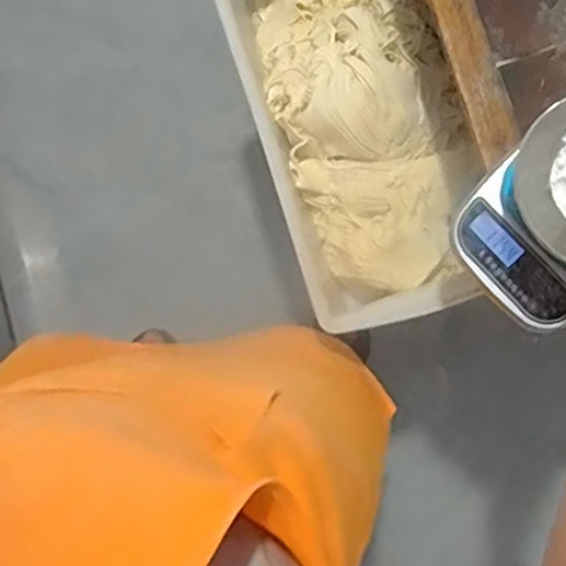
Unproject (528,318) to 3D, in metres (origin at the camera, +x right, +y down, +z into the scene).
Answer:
(0.223, 0.032, 0.620)

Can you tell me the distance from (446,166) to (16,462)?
590 millimetres

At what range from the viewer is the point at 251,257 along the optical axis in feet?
4.760

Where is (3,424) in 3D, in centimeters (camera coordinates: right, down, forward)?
(-15.3, 7.4, 45.7)

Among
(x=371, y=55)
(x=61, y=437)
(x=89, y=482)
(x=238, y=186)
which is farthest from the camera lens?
(x=238, y=186)

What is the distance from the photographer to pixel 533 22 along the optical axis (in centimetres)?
61.6

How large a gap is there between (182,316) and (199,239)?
0.157 metres

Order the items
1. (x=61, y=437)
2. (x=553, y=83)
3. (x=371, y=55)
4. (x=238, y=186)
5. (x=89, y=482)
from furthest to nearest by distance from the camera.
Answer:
(x=238, y=186) > (x=371, y=55) > (x=553, y=83) > (x=61, y=437) > (x=89, y=482)

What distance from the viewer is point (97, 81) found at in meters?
1.571

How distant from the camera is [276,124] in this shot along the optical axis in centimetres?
85.1

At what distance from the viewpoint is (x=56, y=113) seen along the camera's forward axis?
1.578 meters

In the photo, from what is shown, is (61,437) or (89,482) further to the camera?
(61,437)

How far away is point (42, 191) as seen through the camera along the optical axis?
156.5cm

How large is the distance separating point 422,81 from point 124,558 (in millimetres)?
656

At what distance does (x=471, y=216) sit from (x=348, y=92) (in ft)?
0.882

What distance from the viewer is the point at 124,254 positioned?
1.524 meters

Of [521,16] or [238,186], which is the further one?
[238,186]

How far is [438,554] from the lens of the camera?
4.719 ft

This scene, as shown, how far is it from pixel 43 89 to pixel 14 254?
0.366 metres

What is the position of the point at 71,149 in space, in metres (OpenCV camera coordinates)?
(-0.438, -0.294, 1.560)

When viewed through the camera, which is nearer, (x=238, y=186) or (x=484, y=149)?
(x=484, y=149)

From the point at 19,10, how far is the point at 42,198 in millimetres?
449

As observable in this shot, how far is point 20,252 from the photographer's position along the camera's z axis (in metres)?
1.547
